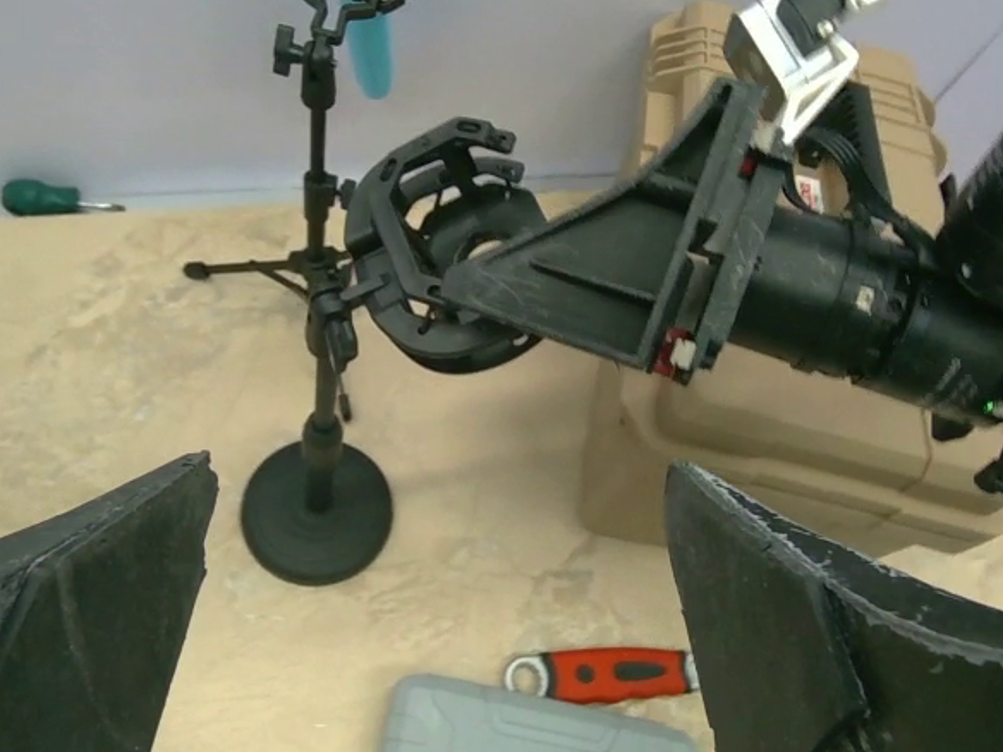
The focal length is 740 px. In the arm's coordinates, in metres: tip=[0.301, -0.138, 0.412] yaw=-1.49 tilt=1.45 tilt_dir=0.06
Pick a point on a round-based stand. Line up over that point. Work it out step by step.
Round-based stand: at (320, 509)
Where the gripper would land: (352, 737)
Gap right in the picture ≈ -0.037 m
Gap up in the picture ≈ 0.143 m
Picture right, in the arm's axes = (cos(yaw), sin(yaw)) = (cos(-1.49), sin(-1.49)) = (0.081, -0.997)
Picture up, in the arm's axes = (-sin(yaw), cos(yaw)) = (0.997, 0.081)
Move = gap right × picture right + gap up × picture up = -0.037 × (0.081, -0.997) + 0.143 × (0.997, 0.081) = (0.140, 0.048) m
Target = tip + move = (0.301, -0.138) + (0.140, 0.048) = (0.441, -0.090) m
Distance to move = √(0.140² + 0.048²) = 0.148 m
Lined up before moving (within 0.02 m)? 0.148 ≥ 0.02, so no
